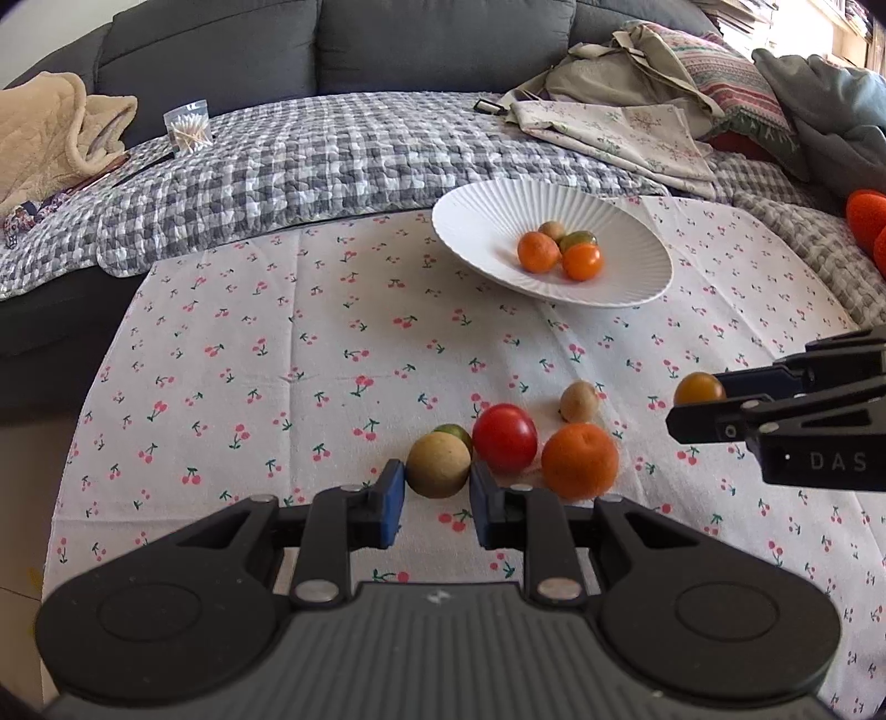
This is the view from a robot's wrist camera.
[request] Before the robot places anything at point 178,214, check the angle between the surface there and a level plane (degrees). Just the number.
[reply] 38
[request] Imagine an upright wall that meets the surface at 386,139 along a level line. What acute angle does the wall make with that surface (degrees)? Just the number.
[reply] 81
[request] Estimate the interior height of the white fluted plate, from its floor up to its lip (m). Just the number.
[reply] 0.04
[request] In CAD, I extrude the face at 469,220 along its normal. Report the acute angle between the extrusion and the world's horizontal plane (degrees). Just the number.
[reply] 62
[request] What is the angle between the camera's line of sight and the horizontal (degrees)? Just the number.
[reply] 47
